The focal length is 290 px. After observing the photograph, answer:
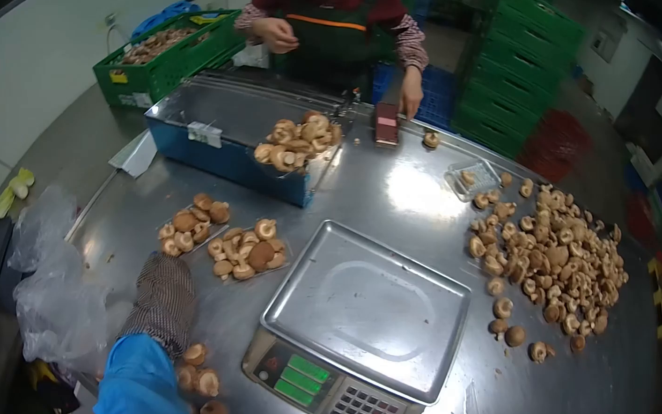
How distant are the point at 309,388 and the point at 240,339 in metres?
0.175

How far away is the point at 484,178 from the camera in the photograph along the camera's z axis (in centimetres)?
81.2

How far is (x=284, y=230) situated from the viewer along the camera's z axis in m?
0.700

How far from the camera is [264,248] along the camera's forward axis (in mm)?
570

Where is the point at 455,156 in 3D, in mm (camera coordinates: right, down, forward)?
(406, -170, 868)

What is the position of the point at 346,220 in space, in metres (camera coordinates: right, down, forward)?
(0.040, 0.034, 0.722)

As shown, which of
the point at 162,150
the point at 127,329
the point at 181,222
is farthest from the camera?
the point at 162,150

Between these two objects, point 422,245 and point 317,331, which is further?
point 422,245

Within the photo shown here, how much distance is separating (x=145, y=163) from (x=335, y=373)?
2.450ft

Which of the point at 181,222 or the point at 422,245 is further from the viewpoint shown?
the point at 422,245

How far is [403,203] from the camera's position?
2.489ft

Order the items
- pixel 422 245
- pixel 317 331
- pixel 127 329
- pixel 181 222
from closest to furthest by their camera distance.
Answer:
pixel 127 329 < pixel 317 331 < pixel 181 222 < pixel 422 245

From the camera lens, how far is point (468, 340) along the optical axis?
544 millimetres

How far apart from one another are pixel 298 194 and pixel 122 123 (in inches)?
40.26

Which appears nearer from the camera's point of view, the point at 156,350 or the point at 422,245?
the point at 156,350

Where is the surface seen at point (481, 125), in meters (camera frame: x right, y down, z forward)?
(1.027, -0.568, 1.717)

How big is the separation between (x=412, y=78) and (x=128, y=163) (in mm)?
859

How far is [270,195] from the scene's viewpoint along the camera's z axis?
71.3 cm

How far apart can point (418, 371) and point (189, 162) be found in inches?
30.32

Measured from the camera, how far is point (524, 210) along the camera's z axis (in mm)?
787

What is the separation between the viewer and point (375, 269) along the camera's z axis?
0.520 m

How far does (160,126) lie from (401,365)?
820mm

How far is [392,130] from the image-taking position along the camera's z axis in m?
0.873
